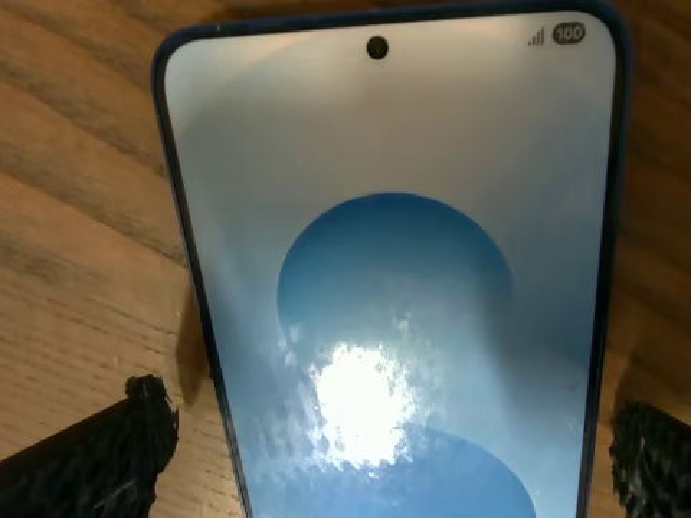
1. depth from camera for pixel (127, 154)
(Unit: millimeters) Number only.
92
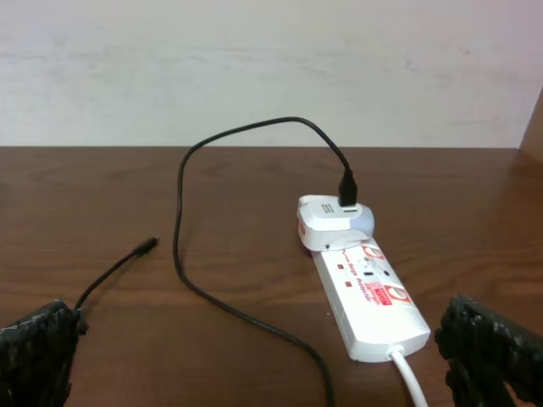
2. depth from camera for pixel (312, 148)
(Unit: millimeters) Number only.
612
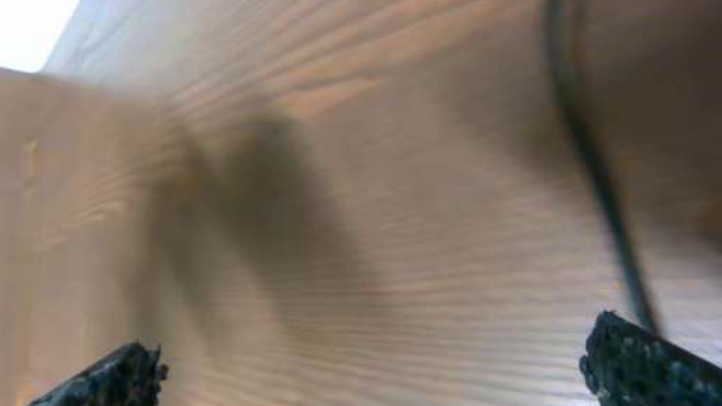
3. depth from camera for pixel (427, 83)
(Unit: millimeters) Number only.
199
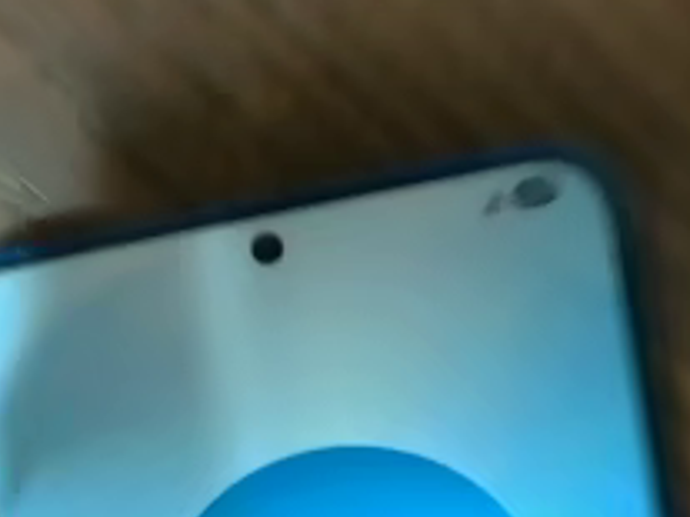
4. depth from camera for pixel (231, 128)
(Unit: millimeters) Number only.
120
